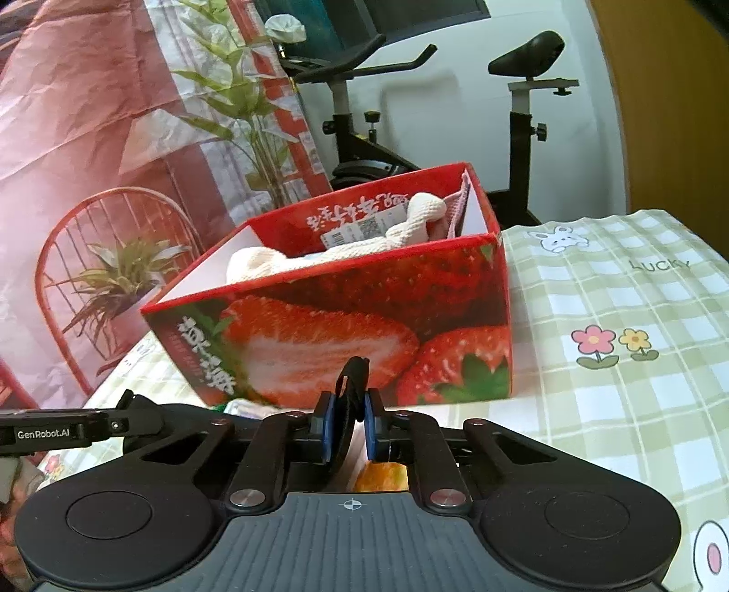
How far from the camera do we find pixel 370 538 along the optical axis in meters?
0.047

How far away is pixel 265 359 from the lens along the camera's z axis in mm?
264

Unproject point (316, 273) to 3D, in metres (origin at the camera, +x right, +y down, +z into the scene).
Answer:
(-0.019, -0.027, 0.204)

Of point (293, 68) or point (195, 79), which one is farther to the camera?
point (293, 68)

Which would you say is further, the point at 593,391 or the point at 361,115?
the point at 361,115

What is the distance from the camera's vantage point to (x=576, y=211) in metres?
1.008

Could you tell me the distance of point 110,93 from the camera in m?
0.495

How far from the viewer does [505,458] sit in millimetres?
65

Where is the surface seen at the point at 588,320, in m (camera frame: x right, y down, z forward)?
(0.217, 0.001, 0.252)

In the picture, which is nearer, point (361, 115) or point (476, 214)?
point (476, 214)

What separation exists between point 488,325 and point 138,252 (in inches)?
28.01

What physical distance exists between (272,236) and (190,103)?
55.8cm

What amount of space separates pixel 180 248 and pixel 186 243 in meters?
0.019

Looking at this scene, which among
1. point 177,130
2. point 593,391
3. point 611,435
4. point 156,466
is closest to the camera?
point 156,466

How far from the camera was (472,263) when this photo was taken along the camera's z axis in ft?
0.571

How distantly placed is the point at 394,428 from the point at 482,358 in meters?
0.136

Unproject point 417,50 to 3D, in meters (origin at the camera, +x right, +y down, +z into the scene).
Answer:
(0.255, -0.997, 0.955)

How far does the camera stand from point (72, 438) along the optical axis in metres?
0.139

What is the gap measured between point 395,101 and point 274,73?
52.0 centimetres

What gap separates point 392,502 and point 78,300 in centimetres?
73.2

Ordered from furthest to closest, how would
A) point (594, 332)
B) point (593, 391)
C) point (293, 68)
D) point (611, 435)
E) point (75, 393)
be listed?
1. point (293, 68)
2. point (75, 393)
3. point (594, 332)
4. point (593, 391)
5. point (611, 435)

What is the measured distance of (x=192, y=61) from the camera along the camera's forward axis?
63.3 cm

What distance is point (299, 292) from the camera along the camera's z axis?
8.50 inches
